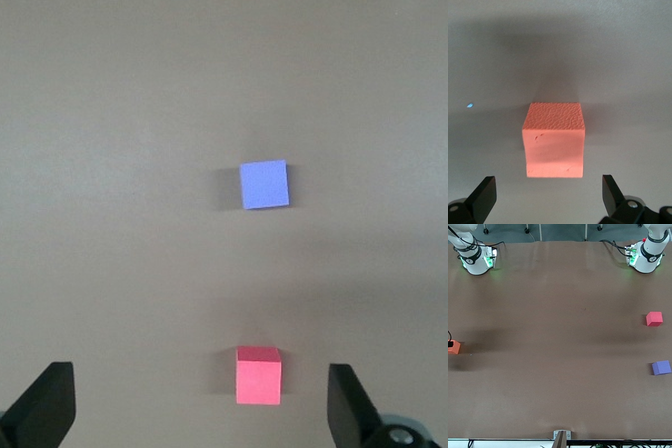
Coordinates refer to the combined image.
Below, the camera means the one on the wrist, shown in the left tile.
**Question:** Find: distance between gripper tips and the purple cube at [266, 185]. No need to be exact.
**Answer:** ~435 mm

